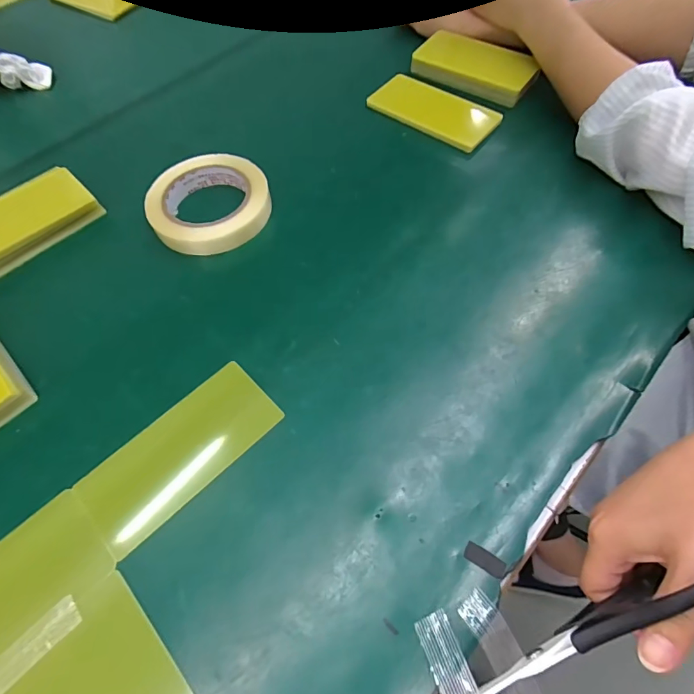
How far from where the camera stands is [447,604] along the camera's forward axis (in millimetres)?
252

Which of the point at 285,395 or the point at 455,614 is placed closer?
the point at 455,614

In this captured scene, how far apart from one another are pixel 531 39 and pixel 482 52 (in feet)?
0.176

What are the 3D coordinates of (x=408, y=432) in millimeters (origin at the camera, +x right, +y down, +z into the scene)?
(46, 63, 313)

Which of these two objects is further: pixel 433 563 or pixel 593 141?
pixel 593 141

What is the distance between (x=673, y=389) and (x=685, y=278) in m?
0.196

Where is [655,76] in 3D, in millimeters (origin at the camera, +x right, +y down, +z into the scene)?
(266, -233, 366)

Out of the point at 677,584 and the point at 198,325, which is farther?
the point at 198,325

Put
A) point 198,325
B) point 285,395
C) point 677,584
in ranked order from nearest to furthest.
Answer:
point 677,584 → point 285,395 → point 198,325

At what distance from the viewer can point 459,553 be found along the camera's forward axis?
26.6 cm

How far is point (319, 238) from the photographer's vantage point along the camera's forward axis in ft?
1.324

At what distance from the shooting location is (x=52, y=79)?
1.765 feet

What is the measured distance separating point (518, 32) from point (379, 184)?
237mm

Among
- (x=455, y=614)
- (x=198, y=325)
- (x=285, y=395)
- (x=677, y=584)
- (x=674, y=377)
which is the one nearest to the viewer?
(x=677, y=584)

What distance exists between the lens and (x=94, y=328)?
1.214 feet

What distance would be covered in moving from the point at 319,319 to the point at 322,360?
0.126 ft

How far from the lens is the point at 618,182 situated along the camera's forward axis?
40.7 centimetres

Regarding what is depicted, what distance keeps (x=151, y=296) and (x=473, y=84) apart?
1.383ft

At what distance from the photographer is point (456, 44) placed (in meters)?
0.497

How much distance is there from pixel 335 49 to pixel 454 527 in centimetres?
57.7

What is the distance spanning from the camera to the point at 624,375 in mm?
312

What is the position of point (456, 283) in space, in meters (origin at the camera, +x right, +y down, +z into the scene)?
(0.093, -0.054, 0.363)

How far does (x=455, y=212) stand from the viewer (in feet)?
1.333
